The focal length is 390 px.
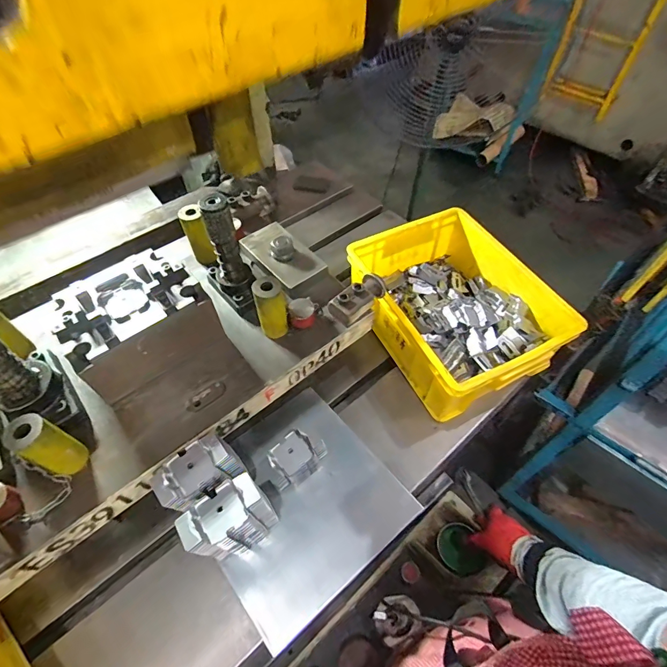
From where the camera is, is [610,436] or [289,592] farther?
[610,436]

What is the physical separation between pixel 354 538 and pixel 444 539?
0.192 m

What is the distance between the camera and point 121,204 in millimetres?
1127

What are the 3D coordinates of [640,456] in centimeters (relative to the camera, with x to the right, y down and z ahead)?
(71.6, 28.6, 90.5)

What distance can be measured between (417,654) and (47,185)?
23.12 inches

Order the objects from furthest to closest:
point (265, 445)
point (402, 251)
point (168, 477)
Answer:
point (402, 251) → point (265, 445) → point (168, 477)

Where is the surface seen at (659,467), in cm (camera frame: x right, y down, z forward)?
(74.9, 30.7, 89.1)

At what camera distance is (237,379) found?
1.833ft

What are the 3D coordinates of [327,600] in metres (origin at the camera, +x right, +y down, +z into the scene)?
(-0.008, 0.357, 0.521)

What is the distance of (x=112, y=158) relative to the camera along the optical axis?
315 millimetres

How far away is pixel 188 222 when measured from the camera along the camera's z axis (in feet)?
2.050

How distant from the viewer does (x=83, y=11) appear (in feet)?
0.368

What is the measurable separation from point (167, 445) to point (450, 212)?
651mm

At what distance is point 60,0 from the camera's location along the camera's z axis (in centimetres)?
10.8

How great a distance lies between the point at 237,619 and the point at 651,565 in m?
1.397

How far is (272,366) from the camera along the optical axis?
0.558 m

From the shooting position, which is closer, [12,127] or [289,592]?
[12,127]

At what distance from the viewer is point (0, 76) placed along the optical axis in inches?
4.31

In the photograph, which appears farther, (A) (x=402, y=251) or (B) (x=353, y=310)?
(A) (x=402, y=251)

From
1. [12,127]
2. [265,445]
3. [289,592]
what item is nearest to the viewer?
[12,127]

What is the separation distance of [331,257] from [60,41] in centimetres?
85.8

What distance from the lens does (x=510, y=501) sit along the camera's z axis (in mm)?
1444

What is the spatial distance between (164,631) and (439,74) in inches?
74.34
